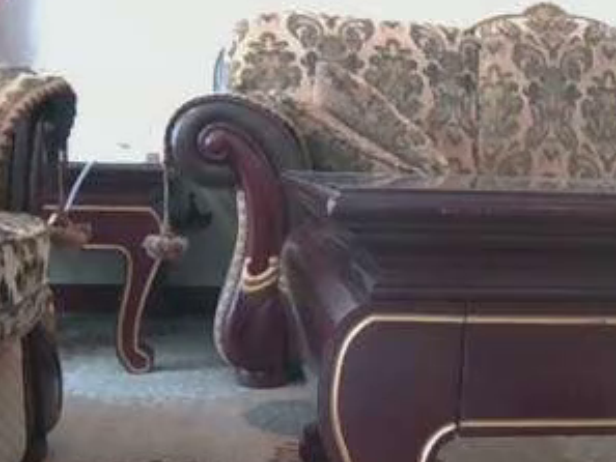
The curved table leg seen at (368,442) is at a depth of 68 centimetres.
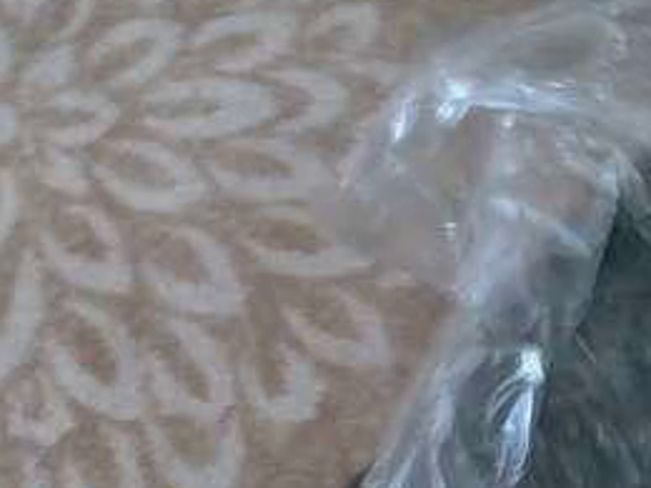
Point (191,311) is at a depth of 45 centimetres.
